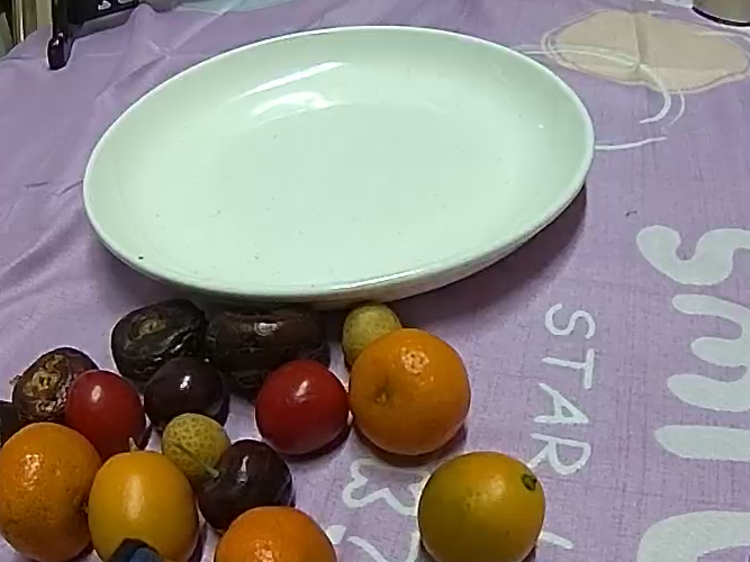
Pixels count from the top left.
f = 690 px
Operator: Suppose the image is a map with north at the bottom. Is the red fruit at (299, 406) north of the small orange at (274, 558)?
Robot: no
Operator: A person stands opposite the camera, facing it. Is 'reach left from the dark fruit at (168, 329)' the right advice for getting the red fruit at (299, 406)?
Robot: yes
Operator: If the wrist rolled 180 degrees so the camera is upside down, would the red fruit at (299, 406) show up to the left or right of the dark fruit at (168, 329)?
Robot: left
